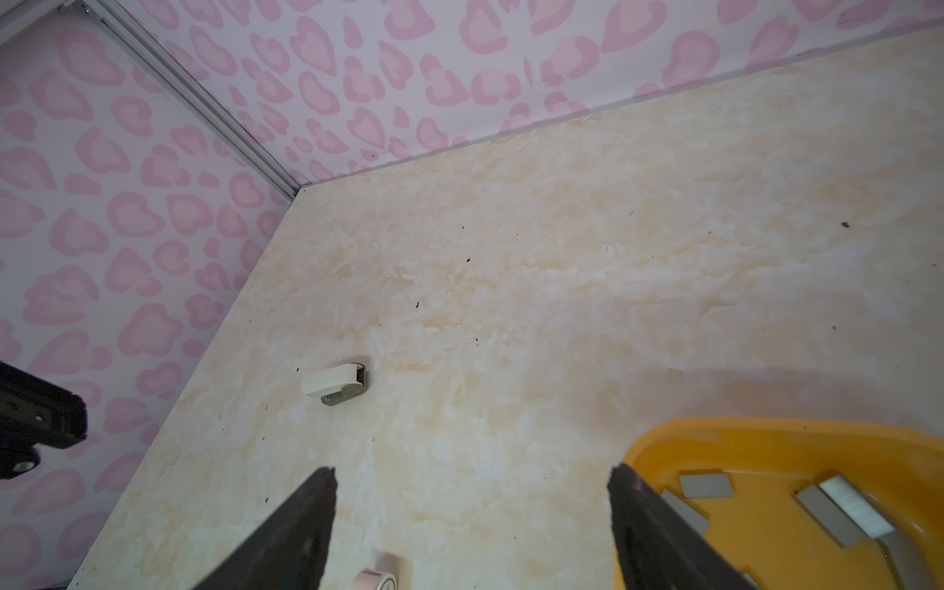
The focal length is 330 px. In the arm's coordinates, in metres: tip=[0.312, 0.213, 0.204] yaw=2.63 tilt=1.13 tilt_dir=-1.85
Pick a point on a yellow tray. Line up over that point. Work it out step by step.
Yellow tray: pixel (772, 456)
Spot straight below the gripper: (584, 516)
Gap right in the picture ≈ 0.118 m
Gap up in the picture ≈ 0.024 m
Picture right, in the arm's axes = (cos(yaw), sin(yaw)) = (cos(2.63), sin(2.63)) = (-0.872, 0.490)
Picture up, in the arm's axes = (-sin(yaw), cos(yaw)) = (-0.490, -0.872)
Move = gap right × picture right + gap up × picture up = 0.118 × (-0.872, 0.490) + 0.024 × (-0.490, -0.872) = (-0.115, 0.037) m
Goal = tip + move = (0.312, 0.213) + (-0.115, 0.037) = (0.197, 0.250) m
Length of the move = √((-0.115)² + 0.037²) = 0.121 m
Lined up before moving (within 0.02 m)? 0.121 ≥ 0.02, so no
